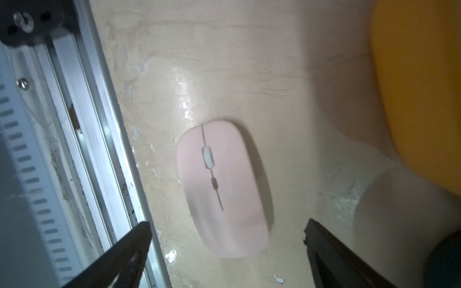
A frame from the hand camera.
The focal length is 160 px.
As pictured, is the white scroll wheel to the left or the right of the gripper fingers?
left

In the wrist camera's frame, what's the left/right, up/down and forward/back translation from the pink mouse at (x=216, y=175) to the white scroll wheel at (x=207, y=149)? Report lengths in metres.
0.008 m left; 0.019 m up; 0.001 m back

